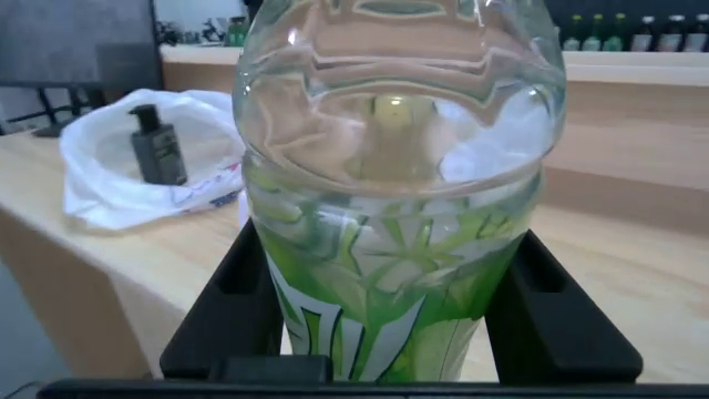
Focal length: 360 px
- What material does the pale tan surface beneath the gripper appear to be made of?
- Wood or wood laminate
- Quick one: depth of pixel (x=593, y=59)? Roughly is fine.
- Depth: 0.44 metres.
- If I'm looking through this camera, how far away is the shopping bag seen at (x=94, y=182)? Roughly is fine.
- Maybe 0.53 metres.
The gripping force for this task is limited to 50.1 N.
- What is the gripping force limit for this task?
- 50.1 N
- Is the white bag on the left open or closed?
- The white bag is open.
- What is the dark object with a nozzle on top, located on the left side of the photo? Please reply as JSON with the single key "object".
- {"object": "pump bottle"}
